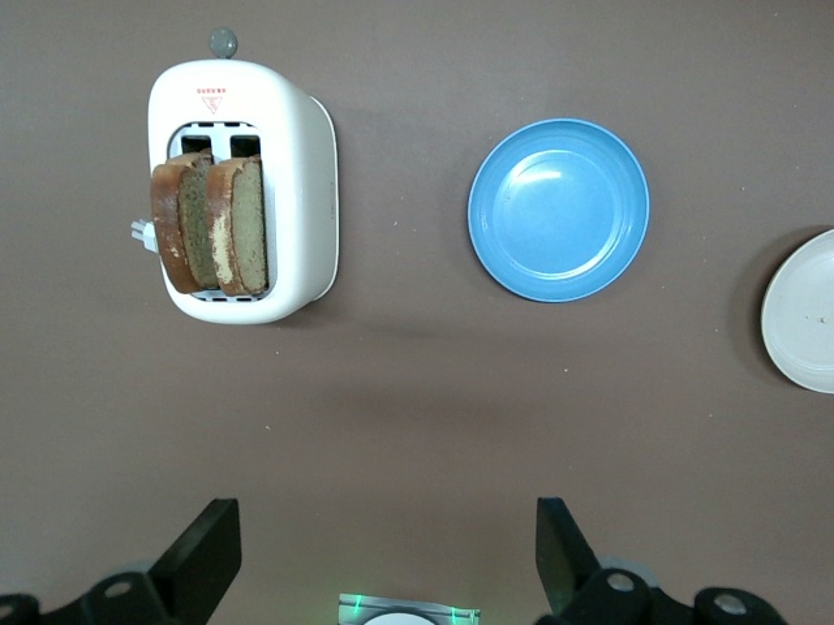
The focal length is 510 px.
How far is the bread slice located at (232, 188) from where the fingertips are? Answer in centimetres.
28.7

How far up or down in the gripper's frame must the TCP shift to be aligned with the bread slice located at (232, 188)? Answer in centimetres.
13.9 up

